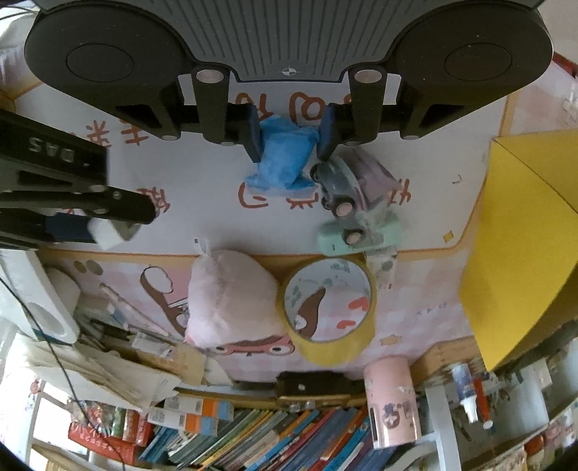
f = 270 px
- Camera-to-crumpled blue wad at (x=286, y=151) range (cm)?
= 13.7
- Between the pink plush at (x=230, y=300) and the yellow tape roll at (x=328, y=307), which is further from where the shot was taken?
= yellow tape roll
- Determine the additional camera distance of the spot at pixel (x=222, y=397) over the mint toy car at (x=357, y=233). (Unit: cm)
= 28.1
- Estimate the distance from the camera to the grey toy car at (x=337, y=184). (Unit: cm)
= 15.1
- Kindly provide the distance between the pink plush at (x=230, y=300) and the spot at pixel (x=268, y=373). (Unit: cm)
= 33.0
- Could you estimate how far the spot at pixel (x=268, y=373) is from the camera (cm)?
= 43.4
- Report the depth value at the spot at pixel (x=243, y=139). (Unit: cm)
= 10.9
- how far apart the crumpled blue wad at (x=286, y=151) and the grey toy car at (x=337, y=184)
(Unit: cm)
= 3.5
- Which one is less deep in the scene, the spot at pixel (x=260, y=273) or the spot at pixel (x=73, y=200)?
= spot at pixel (x=73, y=200)
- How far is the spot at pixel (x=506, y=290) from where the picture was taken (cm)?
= 17.4
